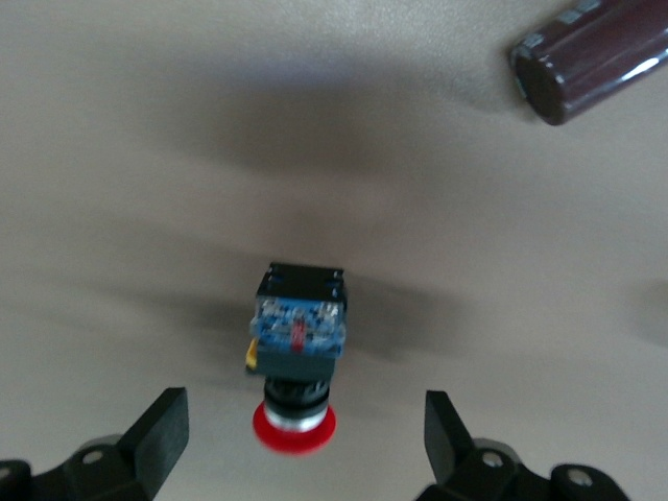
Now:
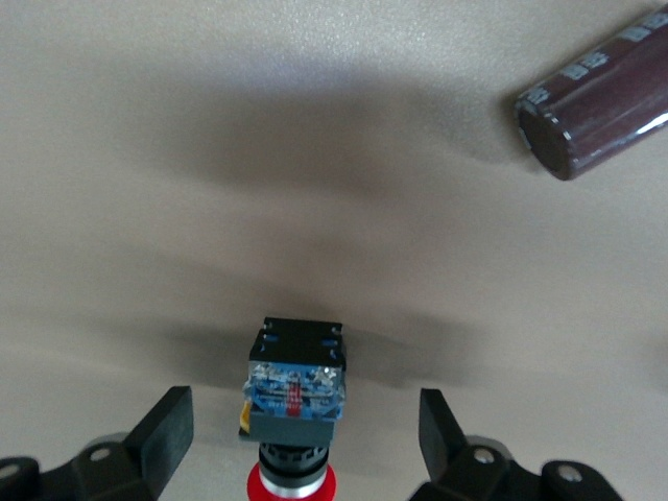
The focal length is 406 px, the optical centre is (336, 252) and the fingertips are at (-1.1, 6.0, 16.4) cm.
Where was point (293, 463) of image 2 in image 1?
[296, 397]
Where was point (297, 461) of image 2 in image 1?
[300, 395]
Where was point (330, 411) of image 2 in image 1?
[331, 348]
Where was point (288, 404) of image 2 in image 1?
[292, 340]
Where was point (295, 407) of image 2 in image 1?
[299, 343]
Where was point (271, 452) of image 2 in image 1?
[276, 387]
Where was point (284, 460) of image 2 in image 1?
[288, 394]
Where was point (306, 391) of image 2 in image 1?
[309, 328]
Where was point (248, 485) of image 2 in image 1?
[254, 421]
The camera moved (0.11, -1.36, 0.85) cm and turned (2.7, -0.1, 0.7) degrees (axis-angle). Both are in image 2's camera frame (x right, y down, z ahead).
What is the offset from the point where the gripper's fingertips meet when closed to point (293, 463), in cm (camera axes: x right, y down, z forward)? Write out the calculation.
Match in image 1: (296, 397)
Lens distortion: small
With the camera's turn undone = (296, 397) rotated by (-2.7, 0.1, -0.7) degrees = (298, 419)
Parallax in y = 419 - 463 = -44 px
Pixels from centre = 419 - 252 = 167 px
Depth = (focal length * move down - pixels from centre * move ahead) / parallax = (406 * (-1.36) - 167 * 0.85) / (-44) = (-552.16 - 141.95) / (-44) = -694.11 / (-44) = 15.8 cm
Right of the camera = (x - centre x) * depth / focal length = (293 - 336) * 15.8 / 406 = -1.7 cm
Down from the camera = (y - centre y) * depth / focal length = (463 - 252) * 15.8 / 406 = 8.2 cm
Offset = (right, down, depth) - fingertips = (-1.7, 8.2, 15.8) - (-1.1, 6.0, 16.4) = (-0.6, 2.2, -0.6) cm
Between the fingers? no
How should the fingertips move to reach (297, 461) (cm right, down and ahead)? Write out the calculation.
Match in image 1: (300, 395)
Lens distortion: small
With the camera's turn undone = (300, 395) rotated by (-2.7, 0.1, -0.7) degrees = (302, 417)
Parallax in y = 417 - 461 = -44 px
Pixels from centre = 417 - 252 = 165 px
Depth = (focal length * move down - pixels from centre * move ahead) / parallax = (406 * (-1.36) - 165 * 0.85) / (-44) = (-552.16 - 140.25) / (-44) = -692.41 / (-44) = 15.7 cm
Right of the camera = (x - centre x) * depth / focal length = (297 - 336) * 15.7 / 406 = -1.5 cm
Down from the camera = (y - centre y) * depth / focal length = (461 - 252) * 15.7 / 406 = 8.1 cm
Offset = (right, down, depth) - fingertips = (-1.5, 8.1, 15.7) - (-1.1, 6.0, 16.4) = (-0.4, 2.1, -0.7) cm
Between the fingers? no
